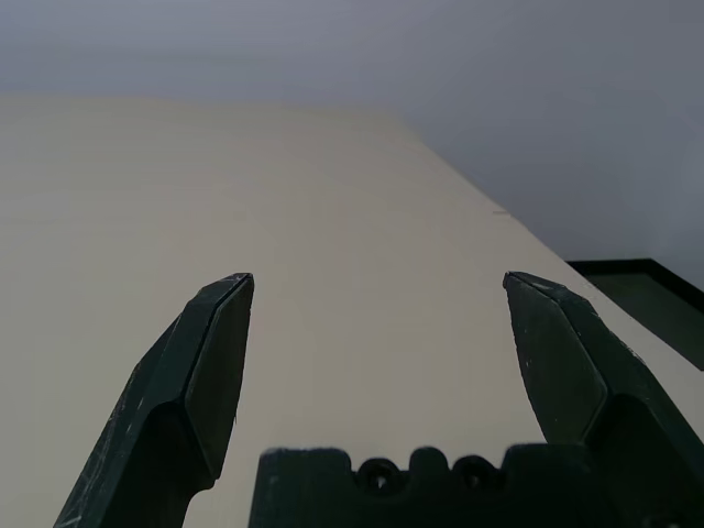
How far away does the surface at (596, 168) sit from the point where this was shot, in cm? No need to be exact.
Depth: 114 cm.

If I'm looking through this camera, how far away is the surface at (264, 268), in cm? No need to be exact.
It's about 33 cm away.

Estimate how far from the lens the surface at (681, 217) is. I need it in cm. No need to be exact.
Depth: 129 cm.

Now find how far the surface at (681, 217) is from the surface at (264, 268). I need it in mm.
Straight line: 1449 mm.

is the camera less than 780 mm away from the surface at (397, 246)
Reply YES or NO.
YES.

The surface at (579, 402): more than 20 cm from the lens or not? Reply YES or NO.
NO.

